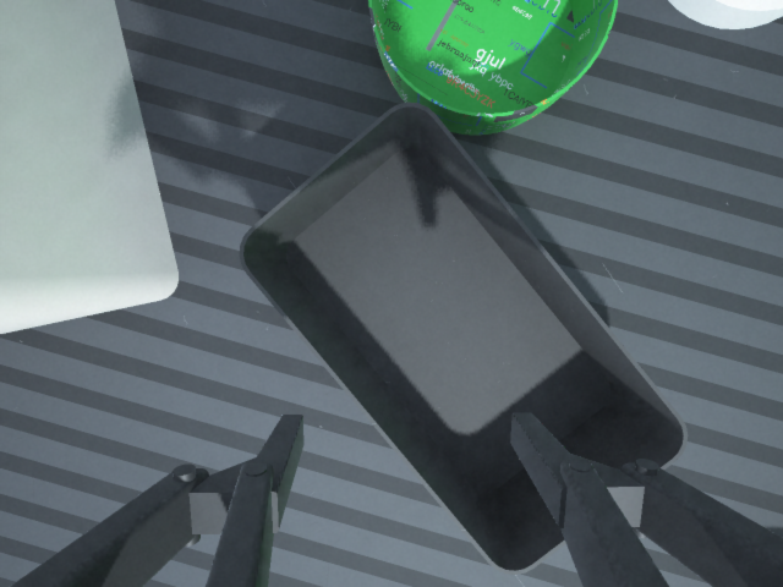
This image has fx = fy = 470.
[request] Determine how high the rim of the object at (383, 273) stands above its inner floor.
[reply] Around 6.4 cm
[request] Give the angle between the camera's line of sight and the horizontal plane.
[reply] Around 86°
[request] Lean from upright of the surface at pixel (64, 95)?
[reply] Around 0°
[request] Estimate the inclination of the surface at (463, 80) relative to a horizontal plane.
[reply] Around 0°
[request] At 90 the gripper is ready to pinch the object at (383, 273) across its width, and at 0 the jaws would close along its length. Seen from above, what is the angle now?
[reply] Around 50°
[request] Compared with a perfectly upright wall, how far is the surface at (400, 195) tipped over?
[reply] Around 90°
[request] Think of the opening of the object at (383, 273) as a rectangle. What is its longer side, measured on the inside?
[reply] Around 16.8 cm
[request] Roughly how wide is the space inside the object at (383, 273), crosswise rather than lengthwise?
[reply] Around 9.0 cm
